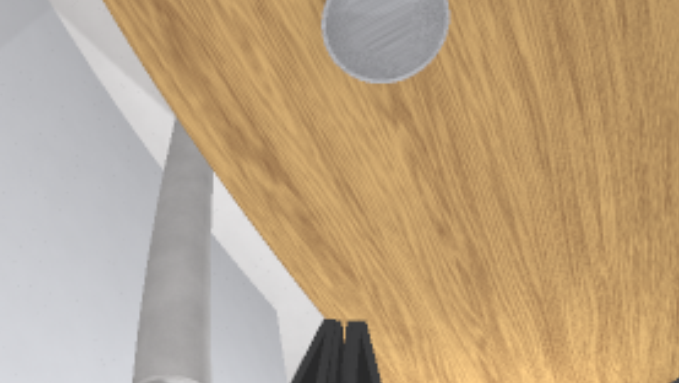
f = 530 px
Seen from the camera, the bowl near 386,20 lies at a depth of 358mm.
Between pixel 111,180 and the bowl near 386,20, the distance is 736mm.
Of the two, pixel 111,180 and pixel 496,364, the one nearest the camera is pixel 496,364.
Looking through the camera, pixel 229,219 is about 1293mm away.
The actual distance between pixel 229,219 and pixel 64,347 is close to 713mm.
